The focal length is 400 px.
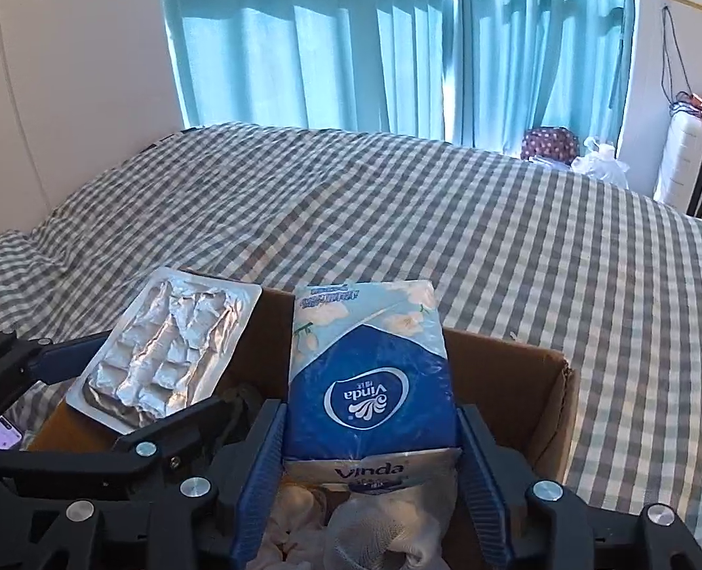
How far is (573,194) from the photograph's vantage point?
38.1 centimetres

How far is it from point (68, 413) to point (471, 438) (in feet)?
0.63

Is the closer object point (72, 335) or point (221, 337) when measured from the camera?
point (221, 337)

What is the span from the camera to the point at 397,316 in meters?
0.13

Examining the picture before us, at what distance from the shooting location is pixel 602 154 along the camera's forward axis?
1221 millimetres

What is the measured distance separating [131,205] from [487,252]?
475 mm

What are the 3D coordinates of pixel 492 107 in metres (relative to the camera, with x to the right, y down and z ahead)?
(0.753, -0.975, 1.951)

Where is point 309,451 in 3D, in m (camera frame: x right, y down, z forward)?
(-0.012, 0.045, 0.103)

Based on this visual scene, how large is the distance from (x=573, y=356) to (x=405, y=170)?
0.29 metres

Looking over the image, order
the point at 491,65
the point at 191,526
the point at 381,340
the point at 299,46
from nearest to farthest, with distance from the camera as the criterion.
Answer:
1. the point at 191,526
2. the point at 381,340
3. the point at 299,46
4. the point at 491,65

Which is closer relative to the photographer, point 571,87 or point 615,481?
point 615,481

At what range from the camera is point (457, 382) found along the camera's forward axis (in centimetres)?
17.6

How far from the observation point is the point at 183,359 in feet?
0.54

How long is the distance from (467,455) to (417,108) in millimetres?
1841

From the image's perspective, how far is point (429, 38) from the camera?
5.296 feet

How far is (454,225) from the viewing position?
37.3cm

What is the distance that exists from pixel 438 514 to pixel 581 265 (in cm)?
25.6

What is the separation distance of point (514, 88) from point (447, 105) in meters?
0.39

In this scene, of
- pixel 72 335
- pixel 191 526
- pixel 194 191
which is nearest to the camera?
pixel 191 526

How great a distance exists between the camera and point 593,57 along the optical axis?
150.3 centimetres

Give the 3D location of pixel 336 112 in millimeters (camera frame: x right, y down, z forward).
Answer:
(-51, -567, 1245)

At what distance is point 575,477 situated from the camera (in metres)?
0.20
